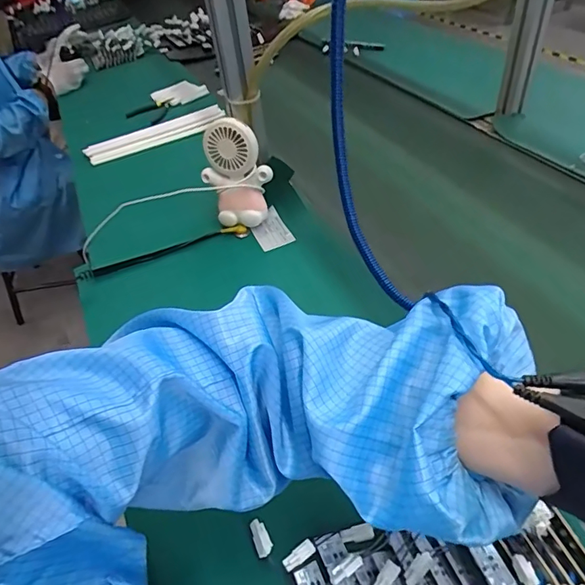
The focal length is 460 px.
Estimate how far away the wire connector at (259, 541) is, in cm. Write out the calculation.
Opposite edges: (254, 518), (267, 556)
Real size ≈ 3.1 cm
Apparent size = √((267 − 254)² + (556 − 518)²) = 40 px
Distance = focal length × real size / apparent size = 460 × 3.1 / 40 = 35.6 cm
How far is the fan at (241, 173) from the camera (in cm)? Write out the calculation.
Opposite edges: (215, 120), (258, 225)
Real size ≈ 16.8 cm
Apparent size = √((258 − 215)² + (225 − 120)²) = 113 px
Distance = focal length × real size / apparent size = 460 × 16.8 / 113 = 68.4 cm
